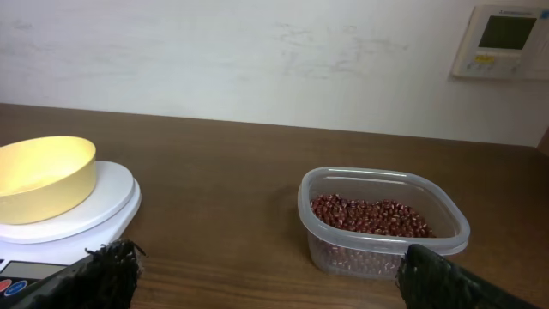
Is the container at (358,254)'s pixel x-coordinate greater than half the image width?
yes
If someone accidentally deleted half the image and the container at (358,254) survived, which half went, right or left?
left
